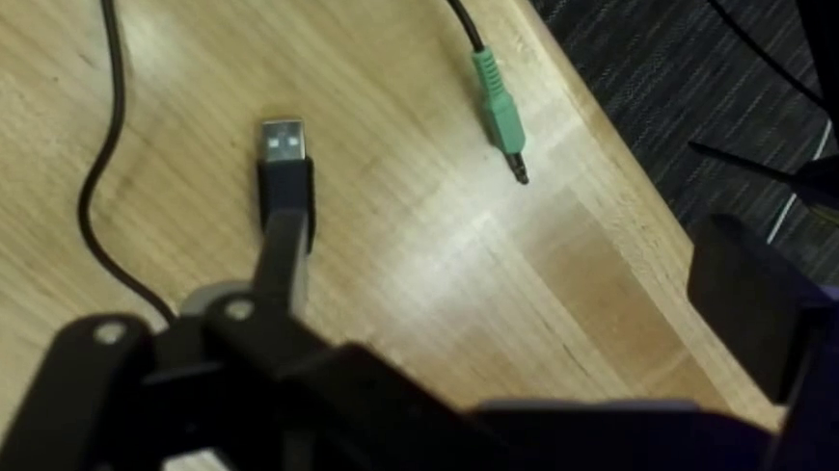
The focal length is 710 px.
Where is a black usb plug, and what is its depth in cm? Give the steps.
Location: (286, 168)
Endpoints: (259, 187), (314, 184)
Apparent span = √((314 − 259)² + (187 − 184)²) = 55 px
Actual span ≈ 1.6 cm
Depth = focal length × actual span / apparent span = 710 × 1.6 / 55 = 20.7 cm
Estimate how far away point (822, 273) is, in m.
1.565
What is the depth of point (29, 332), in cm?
21.1
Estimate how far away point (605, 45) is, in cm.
134.1
